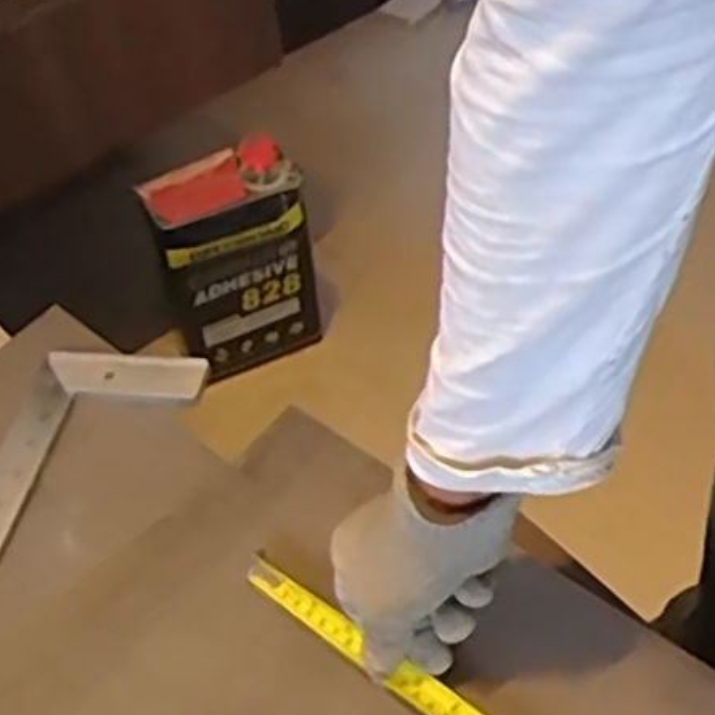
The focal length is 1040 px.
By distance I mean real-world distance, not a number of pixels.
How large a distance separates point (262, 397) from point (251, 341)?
0.078 metres

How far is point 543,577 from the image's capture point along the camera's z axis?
638 millimetres

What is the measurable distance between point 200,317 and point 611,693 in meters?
0.734

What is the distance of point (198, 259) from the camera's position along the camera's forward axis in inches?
44.36

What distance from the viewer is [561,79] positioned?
0.325m

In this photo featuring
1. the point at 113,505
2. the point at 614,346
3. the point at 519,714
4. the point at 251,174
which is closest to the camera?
the point at 614,346

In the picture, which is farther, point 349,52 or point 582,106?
point 349,52

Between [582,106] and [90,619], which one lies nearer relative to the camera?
[582,106]

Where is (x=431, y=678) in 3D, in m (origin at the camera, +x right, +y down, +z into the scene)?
(0.040, 0.173, 0.574)

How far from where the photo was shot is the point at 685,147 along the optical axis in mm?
349

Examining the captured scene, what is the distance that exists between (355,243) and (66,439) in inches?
29.91

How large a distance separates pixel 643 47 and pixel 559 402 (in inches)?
6.68

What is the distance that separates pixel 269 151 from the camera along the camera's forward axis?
3.762 feet

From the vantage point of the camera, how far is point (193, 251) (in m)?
1.118

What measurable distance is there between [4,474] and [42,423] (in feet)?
0.150

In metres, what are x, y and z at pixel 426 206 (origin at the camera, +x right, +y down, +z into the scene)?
(0.101, -0.222, 1.510)

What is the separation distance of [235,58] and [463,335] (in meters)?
0.828

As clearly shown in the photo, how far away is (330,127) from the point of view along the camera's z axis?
1608 mm

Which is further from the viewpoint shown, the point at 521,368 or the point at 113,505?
the point at 113,505

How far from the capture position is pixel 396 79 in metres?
1.706

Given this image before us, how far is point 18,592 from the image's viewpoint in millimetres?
685

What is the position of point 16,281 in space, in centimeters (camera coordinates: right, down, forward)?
(-40.9, -9.1, 124.2)

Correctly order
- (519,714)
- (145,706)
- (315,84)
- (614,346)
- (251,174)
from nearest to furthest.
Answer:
(614,346) → (519,714) → (145,706) → (251,174) → (315,84)
